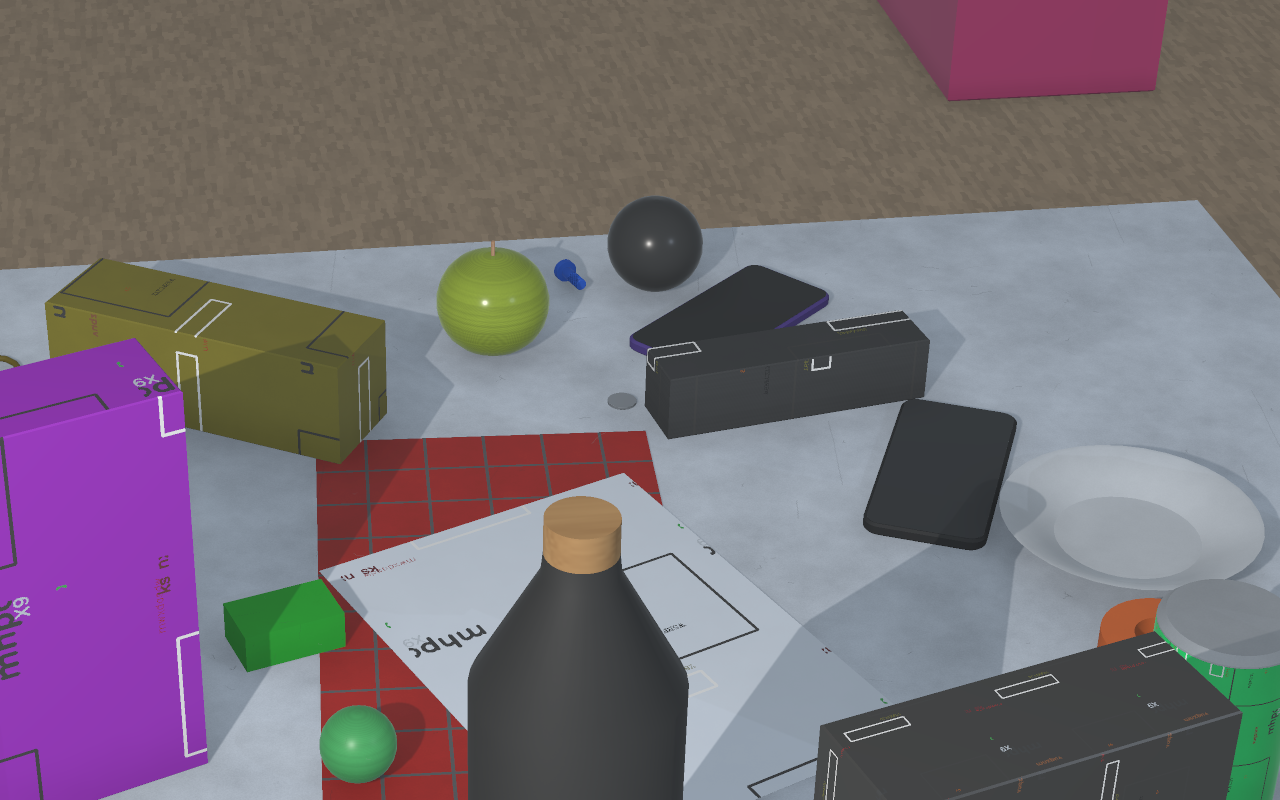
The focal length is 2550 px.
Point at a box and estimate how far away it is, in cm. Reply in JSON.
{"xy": [236, 355], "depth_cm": 156.4}
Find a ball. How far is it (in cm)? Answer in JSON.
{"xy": [655, 243], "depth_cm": 174.1}
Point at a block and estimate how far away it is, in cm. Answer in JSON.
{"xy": [284, 625], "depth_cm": 139.2}
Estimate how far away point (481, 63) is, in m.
4.395
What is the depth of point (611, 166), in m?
4.062
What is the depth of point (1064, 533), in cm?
153.1
